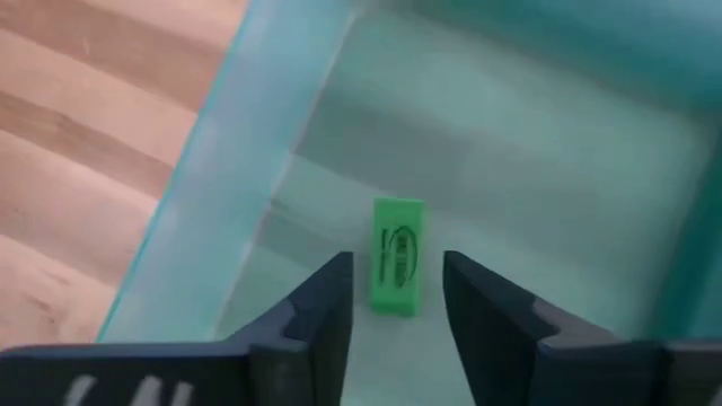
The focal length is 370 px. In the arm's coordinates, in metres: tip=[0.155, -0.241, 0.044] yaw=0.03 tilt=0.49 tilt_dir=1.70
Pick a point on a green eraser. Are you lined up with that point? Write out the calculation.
Green eraser: at (397, 212)
Spot straight below the gripper: (399, 261)
Gap right in the image ~ 0.000 m
Gap up in the image ~ 0.020 m
Image right, in the arm's axes = (cos(yaw), sin(yaw)) = (cos(0.03), sin(0.03)) = (1.000, 0.030)
Image up, in the arm's axes = (-sin(yaw), cos(yaw)) = (-0.030, 1.000)
Move = gap right * image right + gap up * image up = 0.000 * (1.000, 0.030) + 0.020 * (-0.030, 1.000) = (-0.001, 0.020) m
New position = tip + move = (0.155, -0.241) + (-0.001, 0.020) = (0.154, -0.221) m
Distance to move = sqrt((-0.001)**2 + 0.020**2) = 0.02002 m
Lined up (within 0.02 m)? 0.02002 >= 0.02, so no
